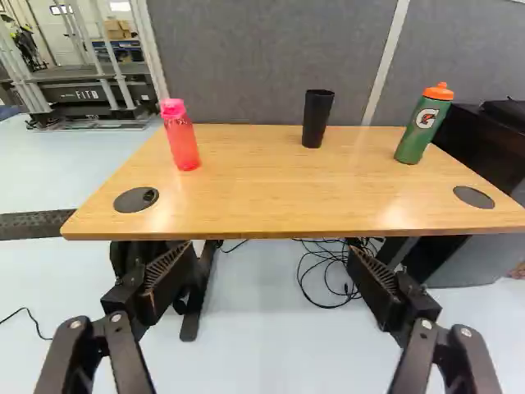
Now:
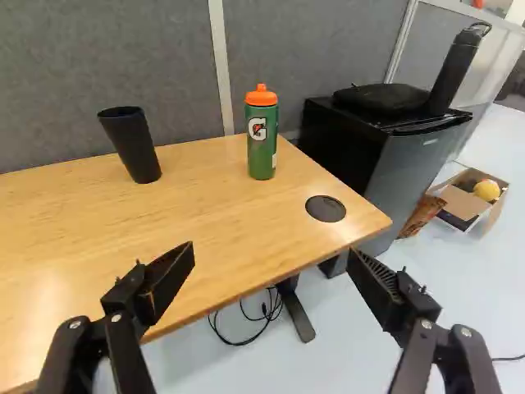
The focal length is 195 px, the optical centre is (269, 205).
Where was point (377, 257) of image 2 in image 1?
[478, 286]
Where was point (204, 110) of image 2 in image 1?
[353, 101]
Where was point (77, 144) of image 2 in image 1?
[261, 113]
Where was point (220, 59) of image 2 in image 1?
[384, 60]
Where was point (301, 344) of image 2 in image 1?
[377, 331]
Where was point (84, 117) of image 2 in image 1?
[273, 95]
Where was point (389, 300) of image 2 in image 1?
on the gripper
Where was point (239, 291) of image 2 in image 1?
[407, 227]
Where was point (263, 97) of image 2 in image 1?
[442, 92]
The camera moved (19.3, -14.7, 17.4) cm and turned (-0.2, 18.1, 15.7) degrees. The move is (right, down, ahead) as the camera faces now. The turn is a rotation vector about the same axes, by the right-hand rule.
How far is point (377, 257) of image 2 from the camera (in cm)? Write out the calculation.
Same point in image 1: (478, 286)
Lens distortion: too large to triangulate
Depth by eye ≈ 117.9 cm
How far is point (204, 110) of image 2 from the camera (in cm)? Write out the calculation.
Same point in image 1: (353, 101)
Lens distortion: small
With the camera's turn undone = (353, 101) rotated by (0.2, -18.1, -15.7) degrees = (259, 96)
Disparity in x = 259 - 204 = 55 px
Pixels from centre = 259 - 269 = -10 px
Depth = (focal length * move right - pixels from centre * move ahead) / disparity = (195 * 19.3 - (-10) * 17.4) / 55 = (3763.5 - (-174)) / 55 = 3937.5 / 55 = 71.6 cm
